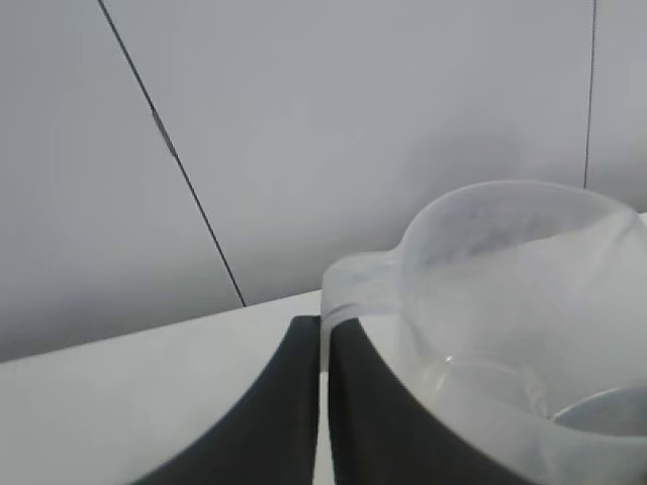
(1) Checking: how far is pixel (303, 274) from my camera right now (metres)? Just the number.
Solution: 0.610
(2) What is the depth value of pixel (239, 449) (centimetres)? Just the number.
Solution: 6.9
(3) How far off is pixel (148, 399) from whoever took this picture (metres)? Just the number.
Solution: 0.447
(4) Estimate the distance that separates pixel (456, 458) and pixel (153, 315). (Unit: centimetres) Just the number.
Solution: 60.0
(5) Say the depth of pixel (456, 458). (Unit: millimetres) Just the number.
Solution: 67
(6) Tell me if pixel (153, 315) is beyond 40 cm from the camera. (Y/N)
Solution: Y
